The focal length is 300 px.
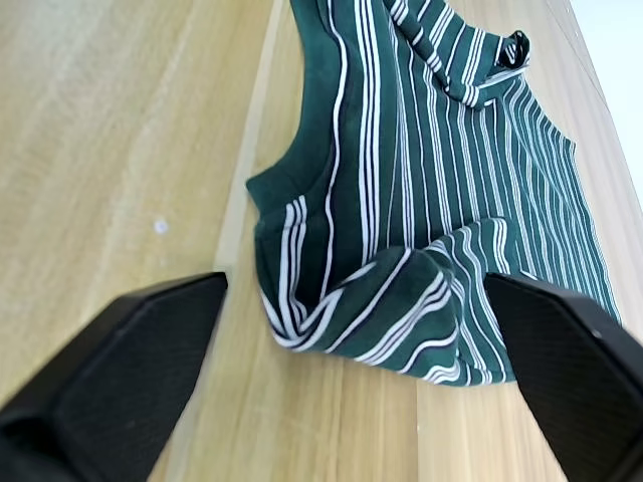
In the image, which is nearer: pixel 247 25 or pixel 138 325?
pixel 138 325

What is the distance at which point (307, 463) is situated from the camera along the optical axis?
113 mm

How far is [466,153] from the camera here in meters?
0.23

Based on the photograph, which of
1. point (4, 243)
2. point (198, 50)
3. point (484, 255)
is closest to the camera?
point (4, 243)

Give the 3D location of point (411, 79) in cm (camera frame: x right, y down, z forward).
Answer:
(5.9, -11.9, 20.6)

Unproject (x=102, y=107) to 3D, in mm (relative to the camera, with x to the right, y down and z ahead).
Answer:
(-74, -50, 102)

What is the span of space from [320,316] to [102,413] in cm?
7.1

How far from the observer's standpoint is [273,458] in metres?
0.11

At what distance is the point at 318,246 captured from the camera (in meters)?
0.13

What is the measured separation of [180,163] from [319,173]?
57 millimetres

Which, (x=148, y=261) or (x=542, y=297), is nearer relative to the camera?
(x=542, y=297)

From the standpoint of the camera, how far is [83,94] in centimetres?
9.9

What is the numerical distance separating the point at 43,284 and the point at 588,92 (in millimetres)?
778

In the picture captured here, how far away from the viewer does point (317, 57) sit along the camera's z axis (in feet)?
0.52

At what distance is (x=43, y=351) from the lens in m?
0.08

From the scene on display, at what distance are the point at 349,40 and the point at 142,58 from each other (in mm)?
105

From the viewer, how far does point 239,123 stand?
13.0 centimetres

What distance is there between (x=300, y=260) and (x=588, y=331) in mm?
89

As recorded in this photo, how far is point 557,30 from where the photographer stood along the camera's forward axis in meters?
0.52

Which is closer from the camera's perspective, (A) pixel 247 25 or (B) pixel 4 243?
(B) pixel 4 243

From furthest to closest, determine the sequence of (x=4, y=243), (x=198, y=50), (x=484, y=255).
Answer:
1. (x=484, y=255)
2. (x=198, y=50)
3. (x=4, y=243)

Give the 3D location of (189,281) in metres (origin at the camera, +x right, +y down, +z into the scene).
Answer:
(-0.034, 0.006, 0.076)

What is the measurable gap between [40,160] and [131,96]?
3.7 cm
